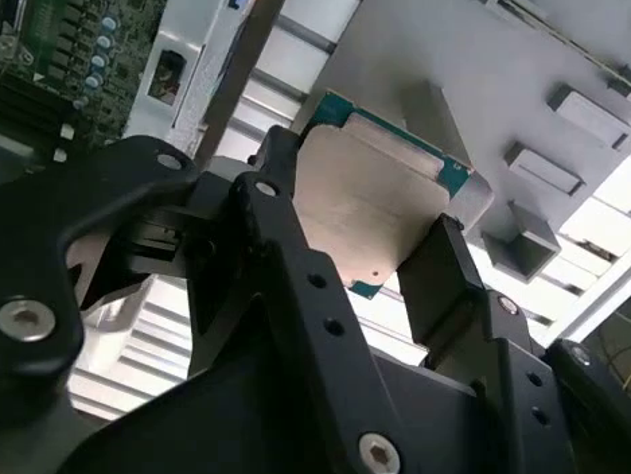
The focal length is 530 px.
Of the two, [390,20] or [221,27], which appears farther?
[390,20]

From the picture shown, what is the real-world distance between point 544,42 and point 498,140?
70 millimetres

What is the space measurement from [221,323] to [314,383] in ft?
0.113

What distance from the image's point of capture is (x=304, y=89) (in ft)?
1.200

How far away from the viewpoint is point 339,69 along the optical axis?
0.352 m

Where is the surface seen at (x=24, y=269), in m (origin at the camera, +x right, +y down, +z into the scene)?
(-0.037, 0.004, 0.068)

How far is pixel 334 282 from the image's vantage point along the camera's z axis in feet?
0.288

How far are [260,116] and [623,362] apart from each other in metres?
1.661

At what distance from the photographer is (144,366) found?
0.528 metres

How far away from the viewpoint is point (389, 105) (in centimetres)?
36.3

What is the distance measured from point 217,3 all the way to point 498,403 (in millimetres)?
153

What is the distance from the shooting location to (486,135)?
1.216ft

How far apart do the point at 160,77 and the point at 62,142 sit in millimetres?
205

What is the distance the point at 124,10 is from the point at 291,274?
302 mm

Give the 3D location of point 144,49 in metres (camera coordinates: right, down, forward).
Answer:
(-0.109, -0.120, 0.336)

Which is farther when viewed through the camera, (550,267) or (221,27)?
(550,267)

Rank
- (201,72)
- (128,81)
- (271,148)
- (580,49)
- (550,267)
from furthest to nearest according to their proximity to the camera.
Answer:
(550,267) → (128,81) → (580,49) → (201,72) → (271,148)

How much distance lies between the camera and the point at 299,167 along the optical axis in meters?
0.137

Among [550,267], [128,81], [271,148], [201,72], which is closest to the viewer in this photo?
[271,148]

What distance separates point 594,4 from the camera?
320 millimetres

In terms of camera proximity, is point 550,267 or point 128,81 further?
point 550,267

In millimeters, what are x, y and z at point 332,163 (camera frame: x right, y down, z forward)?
(5, -19, 136)

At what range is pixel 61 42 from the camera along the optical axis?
33.0 cm
